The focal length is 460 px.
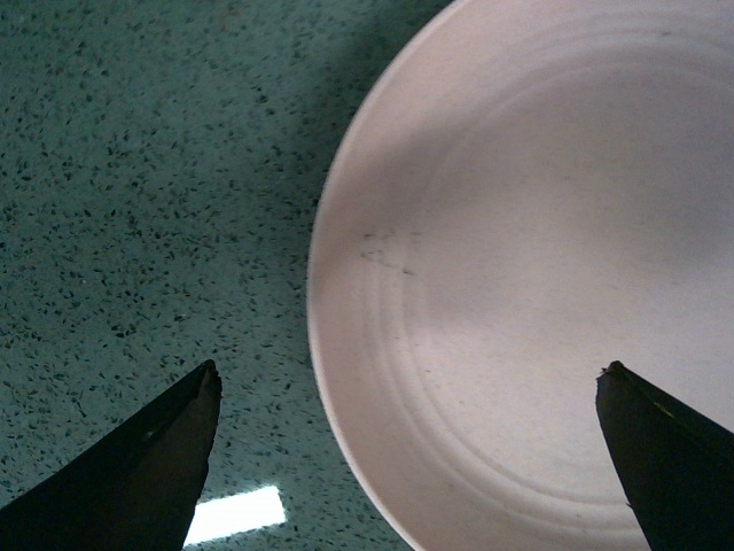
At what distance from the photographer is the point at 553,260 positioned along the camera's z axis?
0.164 m

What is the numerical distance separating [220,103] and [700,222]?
7.00 inches

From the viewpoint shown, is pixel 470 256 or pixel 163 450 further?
pixel 470 256

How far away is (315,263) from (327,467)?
84mm

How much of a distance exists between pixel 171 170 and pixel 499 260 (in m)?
0.123

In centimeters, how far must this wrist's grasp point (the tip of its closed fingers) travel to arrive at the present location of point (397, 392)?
6.4

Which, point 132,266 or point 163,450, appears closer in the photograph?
point 163,450

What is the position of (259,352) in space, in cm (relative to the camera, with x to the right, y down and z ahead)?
(-3.9, 2.6, 16.9)

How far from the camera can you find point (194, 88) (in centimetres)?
16.3

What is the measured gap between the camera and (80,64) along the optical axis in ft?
0.535

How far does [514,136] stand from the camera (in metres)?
0.163

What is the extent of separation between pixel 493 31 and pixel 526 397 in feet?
0.409

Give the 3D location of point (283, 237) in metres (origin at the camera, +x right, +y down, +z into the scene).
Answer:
(-0.030, -0.016, 0.167)

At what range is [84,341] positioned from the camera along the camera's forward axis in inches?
6.65

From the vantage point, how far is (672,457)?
0.079 m

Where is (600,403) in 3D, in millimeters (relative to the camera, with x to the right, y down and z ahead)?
(52, 27, 100)

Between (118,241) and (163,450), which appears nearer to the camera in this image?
(163,450)

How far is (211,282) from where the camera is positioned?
0.167m

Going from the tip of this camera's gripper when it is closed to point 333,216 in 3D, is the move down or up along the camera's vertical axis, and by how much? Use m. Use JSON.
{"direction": "up", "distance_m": 0.041}

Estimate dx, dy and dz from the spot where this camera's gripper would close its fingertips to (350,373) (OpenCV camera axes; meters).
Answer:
(-0.014, 0.009, 0.050)

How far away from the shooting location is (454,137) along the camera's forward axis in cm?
16.2

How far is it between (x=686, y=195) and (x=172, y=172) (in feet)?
0.608

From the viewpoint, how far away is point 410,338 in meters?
0.165

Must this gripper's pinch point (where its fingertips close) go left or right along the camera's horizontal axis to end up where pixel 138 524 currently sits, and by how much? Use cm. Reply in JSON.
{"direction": "left", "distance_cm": 4.4}

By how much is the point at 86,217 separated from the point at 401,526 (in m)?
0.152
